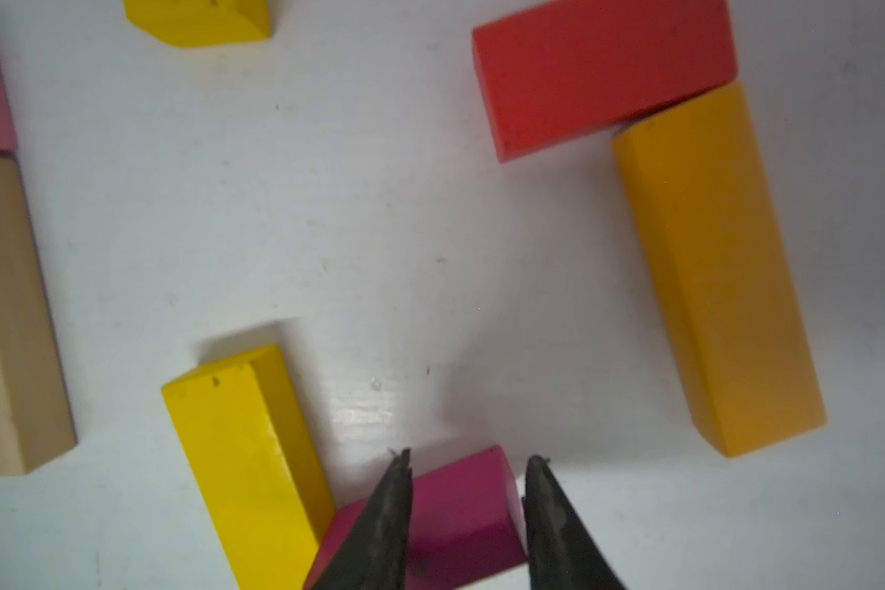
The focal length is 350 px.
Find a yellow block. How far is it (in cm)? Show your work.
Position in the image: (688, 156)
Opposite edges: (674, 107), (773, 442)
Size in pixels = √((773 - 674)² + (442 - 107)²) = 349 px
Physical size ≈ 9.0 cm
Depth = focal length · physical size / size in pixels = 350 · 9.0 / 349 = 9.0 cm
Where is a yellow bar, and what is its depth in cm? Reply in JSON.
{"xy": [191, 5], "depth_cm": 8.6}
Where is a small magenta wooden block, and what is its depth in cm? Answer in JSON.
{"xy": [467, 523], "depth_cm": 8.7}
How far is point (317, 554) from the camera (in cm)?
10.6
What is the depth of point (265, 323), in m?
0.109
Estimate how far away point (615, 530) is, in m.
0.120
